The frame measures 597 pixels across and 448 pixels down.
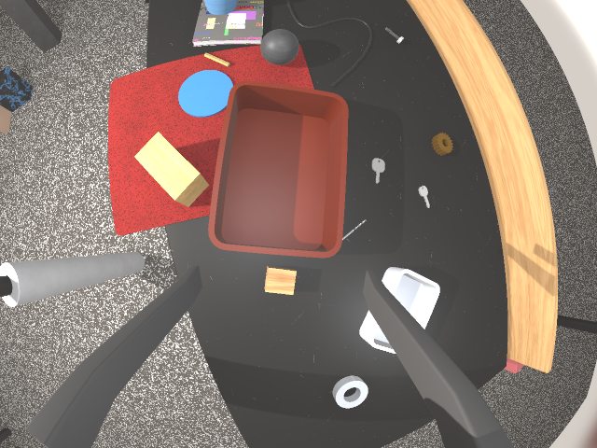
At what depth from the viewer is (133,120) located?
36.0 cm

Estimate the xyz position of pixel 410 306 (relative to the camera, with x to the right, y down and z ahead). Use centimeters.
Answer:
(20.1, 14.8, 42.2)

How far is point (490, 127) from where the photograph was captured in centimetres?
46.9

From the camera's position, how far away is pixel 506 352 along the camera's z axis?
0.472 meters

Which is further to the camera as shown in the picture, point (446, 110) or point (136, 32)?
point (136, 32)

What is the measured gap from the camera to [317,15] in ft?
1.421

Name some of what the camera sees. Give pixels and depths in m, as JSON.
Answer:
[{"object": "block", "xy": [280, 280], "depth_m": 0.362}, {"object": "bin", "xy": [281, 172], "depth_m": 0.395}, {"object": "coaster", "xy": [205, 93], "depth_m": 0.380}, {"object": "key", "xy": [378, 167], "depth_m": 0.425}, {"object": "tray", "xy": [409, 297], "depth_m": 0.422}]

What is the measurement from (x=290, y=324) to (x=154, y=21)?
650mm

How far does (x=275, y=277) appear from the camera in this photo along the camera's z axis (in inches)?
14.20

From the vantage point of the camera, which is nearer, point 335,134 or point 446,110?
point 335,134

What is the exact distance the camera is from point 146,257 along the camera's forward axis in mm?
968

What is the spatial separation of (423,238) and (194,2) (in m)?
0.682

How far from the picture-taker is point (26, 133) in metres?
0.848

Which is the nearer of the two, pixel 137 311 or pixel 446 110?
pixel 446 110

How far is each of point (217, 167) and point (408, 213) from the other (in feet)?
1.061

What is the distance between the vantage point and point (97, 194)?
93.7cm

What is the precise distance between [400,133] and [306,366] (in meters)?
0.444

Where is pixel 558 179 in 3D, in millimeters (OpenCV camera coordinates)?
(2379, -406, 1517)
